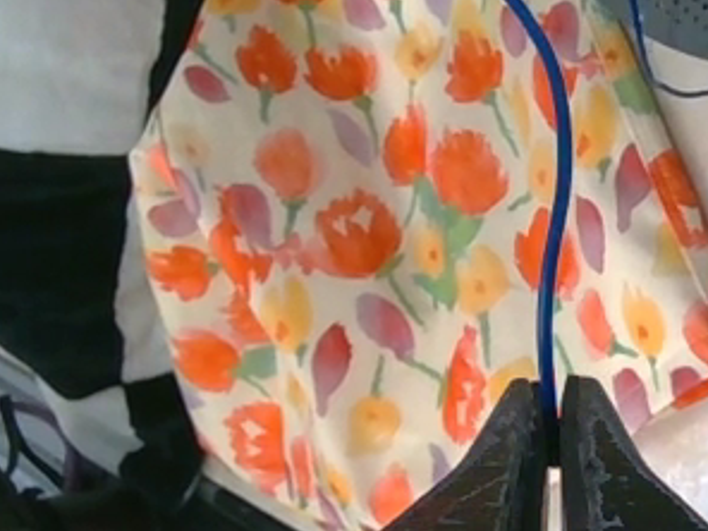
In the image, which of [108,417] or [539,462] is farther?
[108,417]

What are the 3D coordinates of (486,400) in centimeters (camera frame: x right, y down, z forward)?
(5.6, 5.6, 42.9)

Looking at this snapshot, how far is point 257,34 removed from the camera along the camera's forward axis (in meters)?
0.505

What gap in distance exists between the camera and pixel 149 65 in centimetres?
54.3

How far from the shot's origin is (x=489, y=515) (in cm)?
9.1

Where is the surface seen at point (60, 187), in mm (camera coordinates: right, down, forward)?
(-141, -39, 558)

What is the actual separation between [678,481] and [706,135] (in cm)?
13.4

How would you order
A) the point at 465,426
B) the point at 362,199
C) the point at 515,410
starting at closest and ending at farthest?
the point at 515,410
the point at 465,426
the point at 362,199

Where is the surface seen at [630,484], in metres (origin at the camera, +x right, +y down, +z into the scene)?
(0.027, 0.021, 0.097)

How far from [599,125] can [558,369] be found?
0.328 ft

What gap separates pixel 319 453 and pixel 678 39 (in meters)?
0.260

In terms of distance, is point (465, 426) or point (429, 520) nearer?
point (429, 520)

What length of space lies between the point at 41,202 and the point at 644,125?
316 millimetres

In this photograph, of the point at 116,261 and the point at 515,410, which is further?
the point at 116,261

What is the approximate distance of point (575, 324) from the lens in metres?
0.406

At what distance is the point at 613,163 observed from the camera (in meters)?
0.383

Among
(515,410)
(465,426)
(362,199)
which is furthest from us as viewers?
(362,199)

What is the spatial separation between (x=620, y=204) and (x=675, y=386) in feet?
0.236

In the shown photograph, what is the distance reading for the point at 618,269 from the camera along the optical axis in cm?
37.3

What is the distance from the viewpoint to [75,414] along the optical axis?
2.075 feet

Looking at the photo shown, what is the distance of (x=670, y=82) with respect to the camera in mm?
389

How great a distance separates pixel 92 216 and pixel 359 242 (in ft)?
0.547

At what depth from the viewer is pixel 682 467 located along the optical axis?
381 mm
